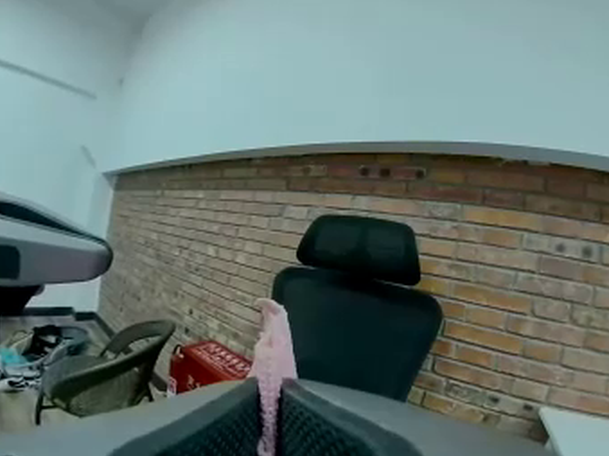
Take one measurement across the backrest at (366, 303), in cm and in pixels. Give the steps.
Physical span ≈ 55.7 cm
Opposite edges: (273, 283), (440, 320)
Span in pixels = √((440 − 273)² + (320 − 283)²) = 171 px
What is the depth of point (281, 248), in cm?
117.8
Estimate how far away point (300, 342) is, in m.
0.86
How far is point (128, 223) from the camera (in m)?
2.11
